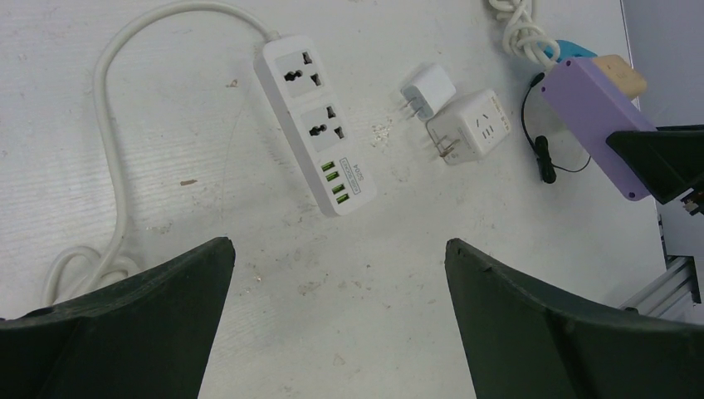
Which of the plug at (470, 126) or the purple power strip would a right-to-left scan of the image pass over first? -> the purple power strip
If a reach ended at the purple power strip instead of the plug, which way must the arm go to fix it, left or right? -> left
